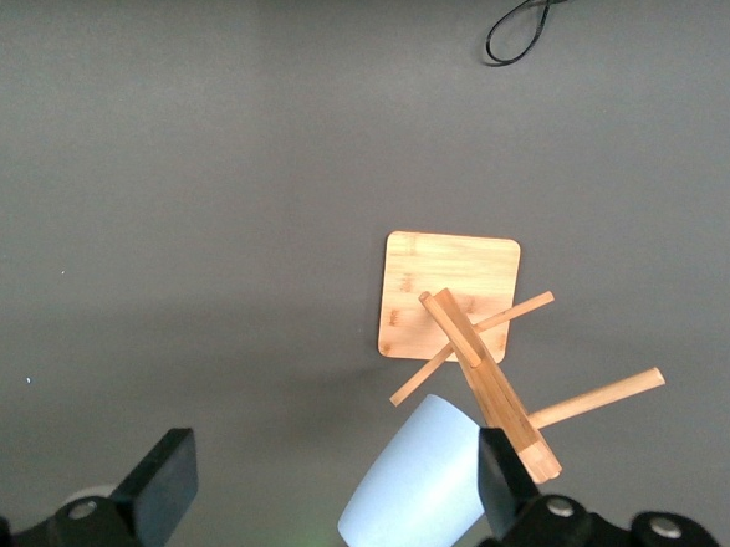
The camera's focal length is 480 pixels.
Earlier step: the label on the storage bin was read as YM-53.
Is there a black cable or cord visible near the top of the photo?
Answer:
Yes, a looped black cord can be seen near the top edge.
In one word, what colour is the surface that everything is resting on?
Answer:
Grey
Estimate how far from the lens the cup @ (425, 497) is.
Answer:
approx. 287 millimetres
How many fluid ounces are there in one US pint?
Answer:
There are 16 US fluid ounces in one US pint.
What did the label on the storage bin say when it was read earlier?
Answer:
The storage bin's label was read as YM-53.
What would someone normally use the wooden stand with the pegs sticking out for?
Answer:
It is normally used for hanging mugs or cups on its pegs.
